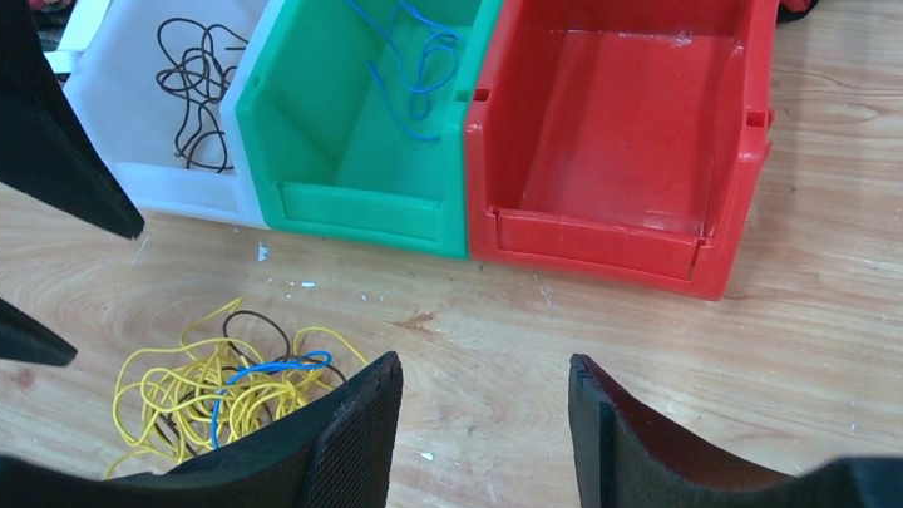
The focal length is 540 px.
Is the gripper to the left or right of the red bin at column 617, row 124 in the image?

left

To keep away from the green bin at column 311, row 174, should the gripper head left or head right?

right

In the frame, are the gripper jaws left or right of the white bin at column 131, row 116?

right

Does pushing the gripper 10 centimeters ahead make its fingertips overshoot the white bin at column 131, row 116? (Y/N)

N.

